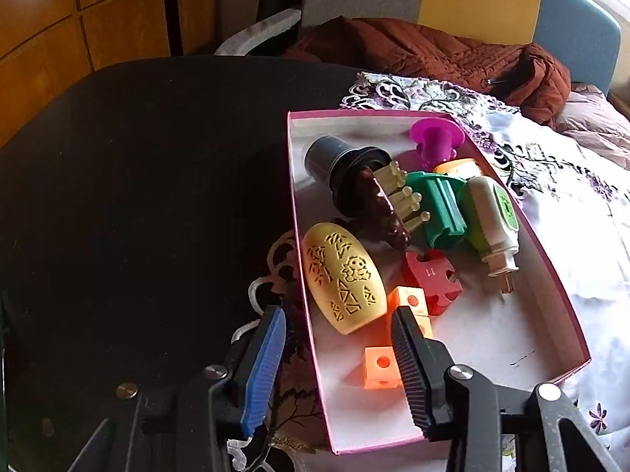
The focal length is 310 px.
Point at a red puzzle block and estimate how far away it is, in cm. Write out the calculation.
Pixel: (431, 271)
Endpoints: (411, 251), (451, 302)
Size in pixels = sqrt((451 - 411)**2 + (302 - 251)**2) = 65 px
Physical size ~ 4.6 cm
Depth = focal length * physical size / size in pixels = 310 * 4.6 / 65 = 21.9 cm
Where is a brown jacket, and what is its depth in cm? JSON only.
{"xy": [523, 75], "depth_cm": 58.3}
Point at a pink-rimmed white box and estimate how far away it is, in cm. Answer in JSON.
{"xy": [523, 336], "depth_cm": 19.1}
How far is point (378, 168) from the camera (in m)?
0.214
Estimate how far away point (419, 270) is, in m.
0.204
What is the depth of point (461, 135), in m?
0.281
